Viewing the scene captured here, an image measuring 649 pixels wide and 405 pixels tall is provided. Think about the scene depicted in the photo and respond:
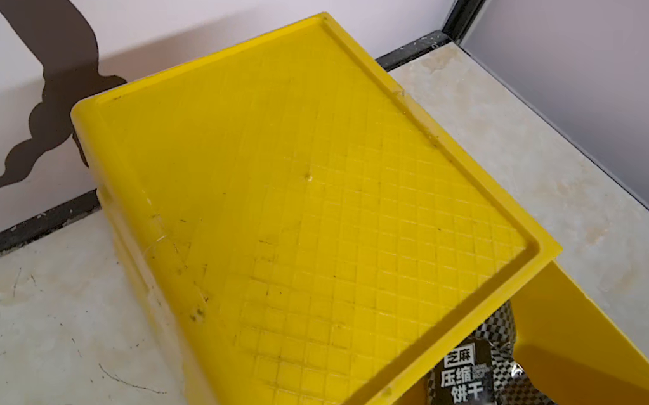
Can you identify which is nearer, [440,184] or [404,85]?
[440,184]

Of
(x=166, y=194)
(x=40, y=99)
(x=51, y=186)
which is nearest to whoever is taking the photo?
(x=166, y=194)

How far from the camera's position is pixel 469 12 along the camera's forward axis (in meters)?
0.736

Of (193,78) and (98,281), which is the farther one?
(98,281)

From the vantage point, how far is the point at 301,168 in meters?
0.229

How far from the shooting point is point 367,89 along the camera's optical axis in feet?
0.896

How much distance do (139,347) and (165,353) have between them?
0.024m

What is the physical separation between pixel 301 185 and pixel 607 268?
47.5 centimetres

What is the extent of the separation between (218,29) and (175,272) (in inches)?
12.89

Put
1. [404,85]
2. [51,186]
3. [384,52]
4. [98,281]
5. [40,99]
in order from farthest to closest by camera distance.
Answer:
1. [384,52]
2. [404,85]
3. [51,186]
4. [98,281]
5. [40,99]

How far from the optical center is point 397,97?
0.272m

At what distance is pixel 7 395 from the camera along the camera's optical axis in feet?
1.027

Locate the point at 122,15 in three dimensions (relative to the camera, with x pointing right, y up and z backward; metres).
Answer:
(-0.178, 0.155, -0.347)

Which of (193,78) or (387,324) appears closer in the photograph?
(387,324)

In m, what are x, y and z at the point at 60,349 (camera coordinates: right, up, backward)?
(-0.230, -0.120, -0.340)

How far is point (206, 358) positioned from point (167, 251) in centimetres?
4.7

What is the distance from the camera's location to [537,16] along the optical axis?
0.699 m

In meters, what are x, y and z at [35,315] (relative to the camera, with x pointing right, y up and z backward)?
(-0.259, -0.095, -0.347)

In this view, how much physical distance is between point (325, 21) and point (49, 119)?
26.6 cm

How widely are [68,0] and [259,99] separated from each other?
0.200 m

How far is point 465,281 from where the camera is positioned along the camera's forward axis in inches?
8.74

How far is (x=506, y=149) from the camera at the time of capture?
617mm

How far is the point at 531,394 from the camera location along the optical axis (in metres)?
0.273
